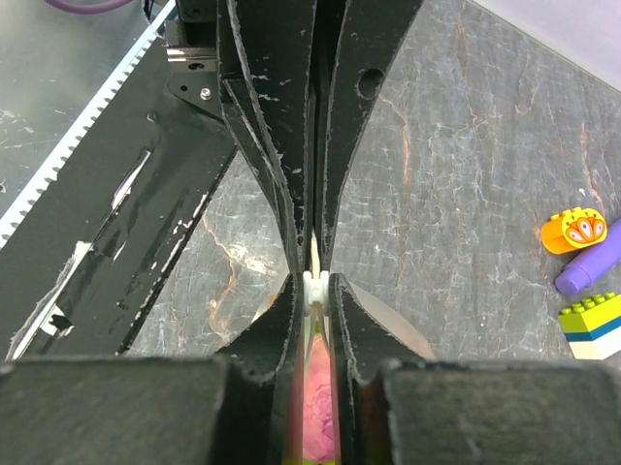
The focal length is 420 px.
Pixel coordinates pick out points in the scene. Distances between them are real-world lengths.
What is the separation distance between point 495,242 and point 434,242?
7.5 cm

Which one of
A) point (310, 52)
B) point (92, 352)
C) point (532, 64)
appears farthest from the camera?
point (532, 64)

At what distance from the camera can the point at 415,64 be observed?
0.483m

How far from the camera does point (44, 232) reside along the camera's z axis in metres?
0.332

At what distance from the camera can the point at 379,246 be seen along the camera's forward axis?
40.8 cm

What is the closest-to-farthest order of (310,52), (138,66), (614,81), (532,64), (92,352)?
(310,52) < (92,352) < (138,66) < (532,64) < (614,81)

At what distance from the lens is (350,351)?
0.079 m

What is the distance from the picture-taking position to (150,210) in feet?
1.178

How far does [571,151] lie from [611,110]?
11.1 cm

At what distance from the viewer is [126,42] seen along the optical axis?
0.396m

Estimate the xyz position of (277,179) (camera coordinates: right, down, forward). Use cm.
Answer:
(-1.1, -1.7, 13.6)

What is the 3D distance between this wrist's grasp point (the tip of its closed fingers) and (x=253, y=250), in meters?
0.232

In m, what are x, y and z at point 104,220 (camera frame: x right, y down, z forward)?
(-0.168, -0.010, 0.346)

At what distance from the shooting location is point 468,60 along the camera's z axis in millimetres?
506

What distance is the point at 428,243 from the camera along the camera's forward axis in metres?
0.422

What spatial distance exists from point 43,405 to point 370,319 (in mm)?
76

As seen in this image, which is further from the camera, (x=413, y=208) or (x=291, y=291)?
(x=413, y=208)

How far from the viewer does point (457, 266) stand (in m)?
0.423

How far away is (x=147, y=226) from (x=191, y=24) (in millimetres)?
243

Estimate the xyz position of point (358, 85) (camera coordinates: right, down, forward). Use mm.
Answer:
(14, -41, 117)

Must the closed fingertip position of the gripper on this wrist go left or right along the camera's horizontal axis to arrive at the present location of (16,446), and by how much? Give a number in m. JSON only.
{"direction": "left", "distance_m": 0.024}

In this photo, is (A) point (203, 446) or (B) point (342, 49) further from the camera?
(B) point (342, 49)

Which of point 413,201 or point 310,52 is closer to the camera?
point 310,52

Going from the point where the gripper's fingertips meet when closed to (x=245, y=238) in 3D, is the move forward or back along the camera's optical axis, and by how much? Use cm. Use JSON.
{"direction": "forward", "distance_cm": 22.6}

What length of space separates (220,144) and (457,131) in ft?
0.869

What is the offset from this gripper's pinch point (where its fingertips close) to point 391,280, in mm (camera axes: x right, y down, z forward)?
(75, 29, 252)

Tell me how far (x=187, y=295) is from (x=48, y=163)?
0.158 meters
